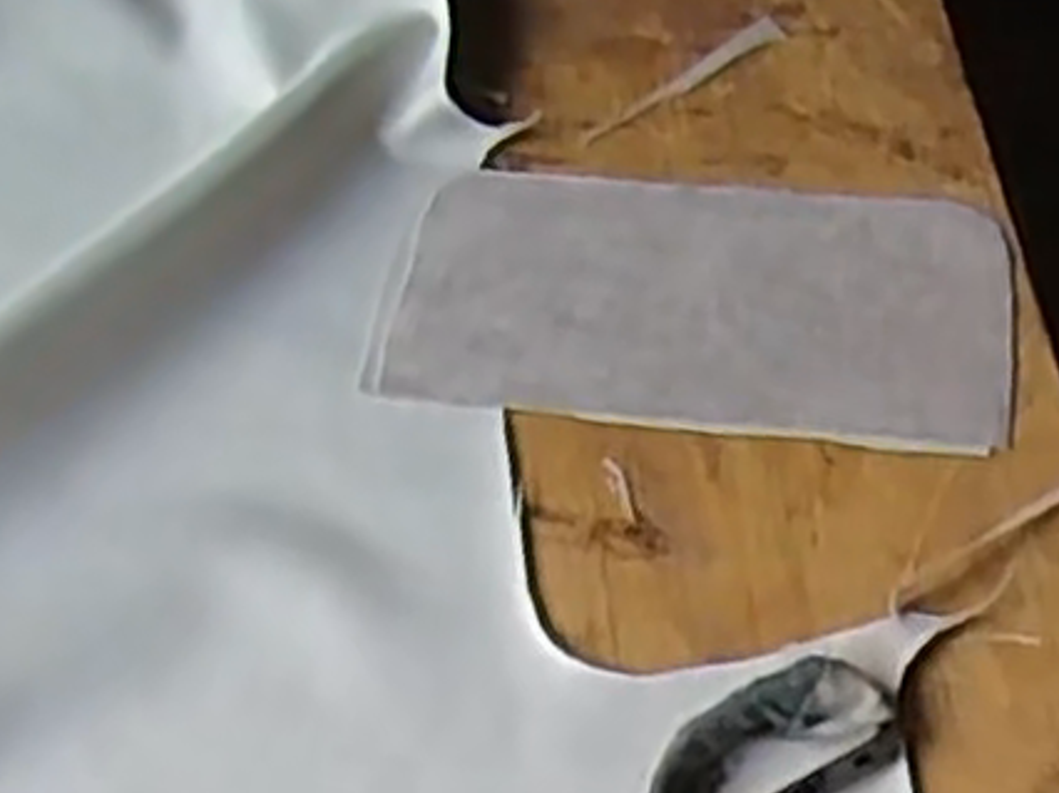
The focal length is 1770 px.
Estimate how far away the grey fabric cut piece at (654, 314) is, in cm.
66.4
